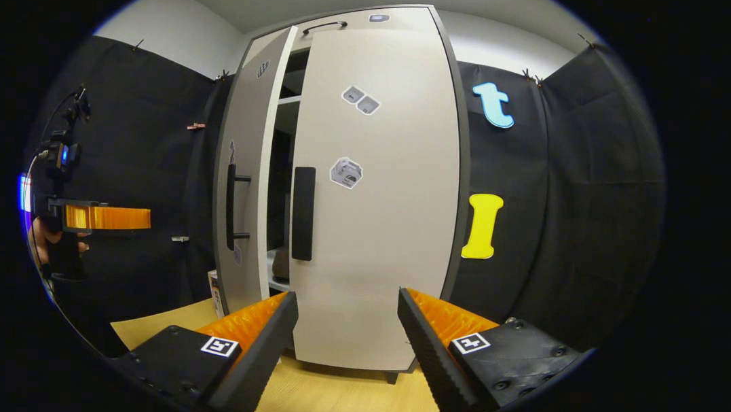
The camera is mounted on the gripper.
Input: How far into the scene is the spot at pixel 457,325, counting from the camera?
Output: 3.6 in
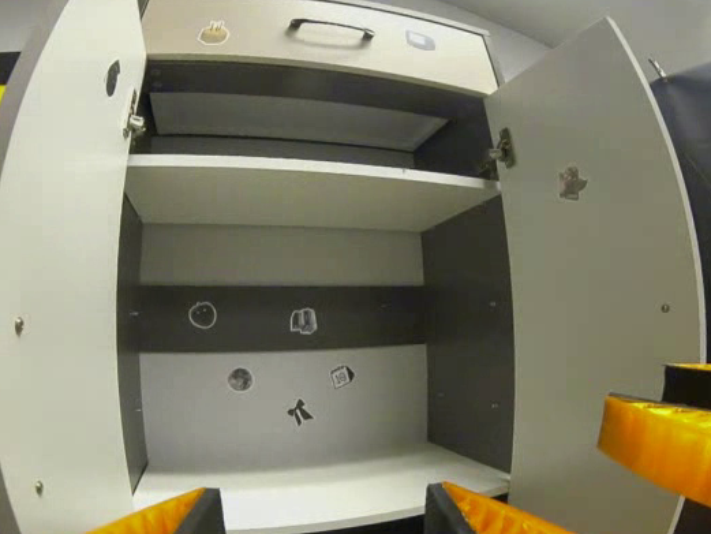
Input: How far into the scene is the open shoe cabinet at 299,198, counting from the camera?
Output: 23.2 in
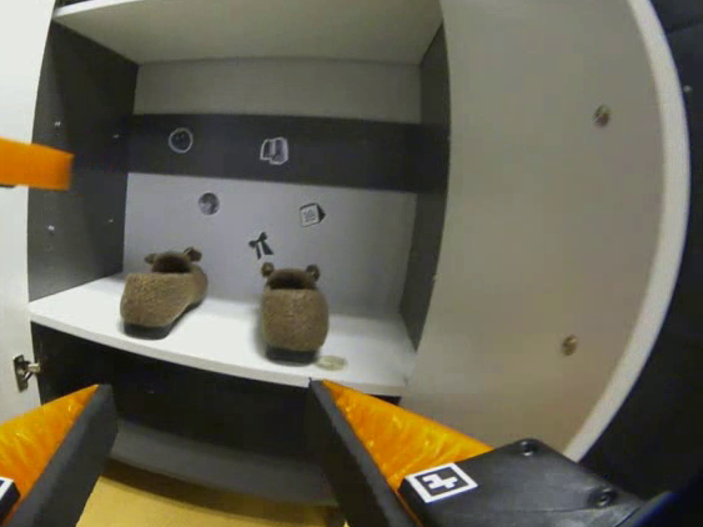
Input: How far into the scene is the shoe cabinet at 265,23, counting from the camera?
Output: 17.3 in
